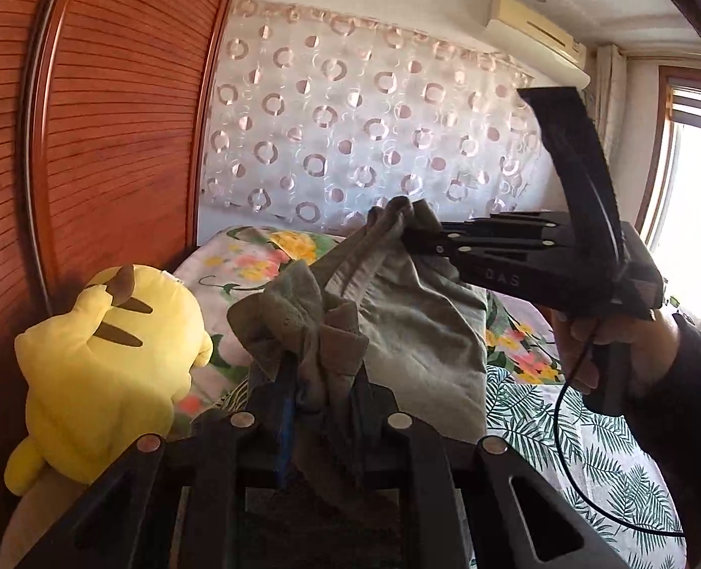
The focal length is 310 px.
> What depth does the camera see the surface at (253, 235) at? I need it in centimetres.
The camera is 113.2 centimetres from the surface at (253, 235).
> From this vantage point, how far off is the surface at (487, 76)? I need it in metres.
1.535 metres.
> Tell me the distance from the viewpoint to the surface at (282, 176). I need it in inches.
About 71.3 inches.
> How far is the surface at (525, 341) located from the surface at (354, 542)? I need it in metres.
About 1.130 metres.
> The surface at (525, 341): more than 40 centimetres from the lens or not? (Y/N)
Y
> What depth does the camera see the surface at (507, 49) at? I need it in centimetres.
The depth is 141.9 centimetres.
